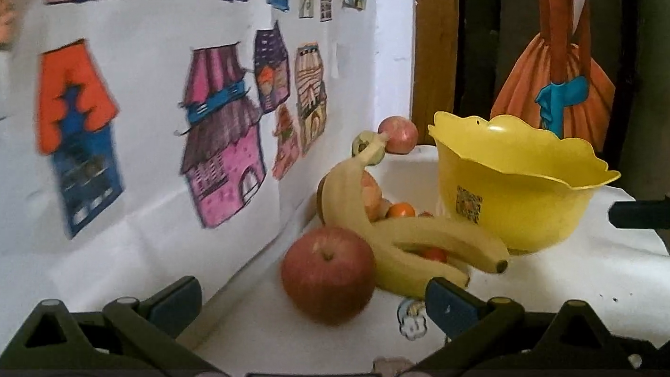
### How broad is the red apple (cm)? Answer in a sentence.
For the red apple, the width is 6.7 cm.

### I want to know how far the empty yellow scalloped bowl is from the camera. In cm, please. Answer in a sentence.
The distance from the camera to the empty yellow scalloped bowl comes out to 25.4 cm.

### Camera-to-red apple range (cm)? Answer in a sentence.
Along the camera's viewing axis, the red apple is 22.4 cm out.

